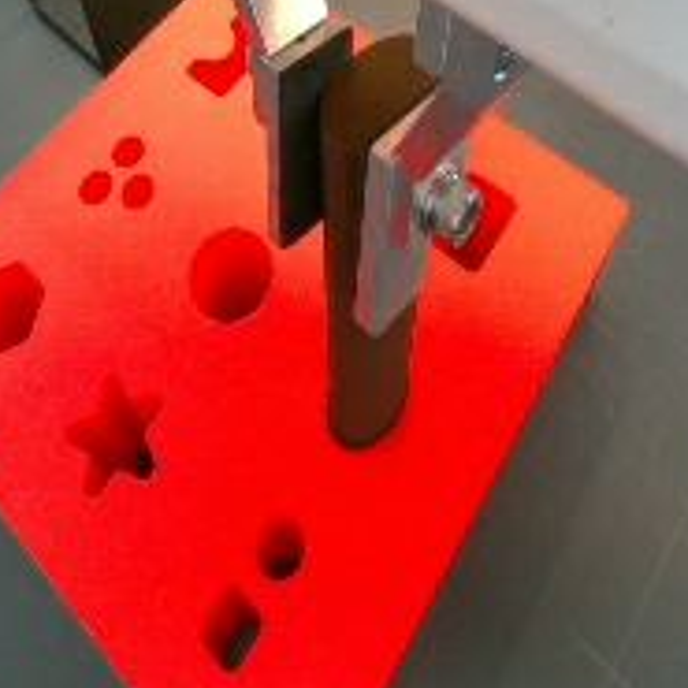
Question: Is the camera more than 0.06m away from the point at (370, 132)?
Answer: yep

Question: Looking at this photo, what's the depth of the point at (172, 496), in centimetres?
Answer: The camera is 19.9cm from the point at (172, 496).

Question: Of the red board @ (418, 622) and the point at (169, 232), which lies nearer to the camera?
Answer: It's the red board @ (418, 622).

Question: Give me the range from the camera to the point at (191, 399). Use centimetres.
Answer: The camera is 21.4cm from the point at (191, 399).

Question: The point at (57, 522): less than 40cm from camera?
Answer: yep

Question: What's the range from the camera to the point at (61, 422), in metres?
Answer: The camera is 0.210m from the point at (61, 422).

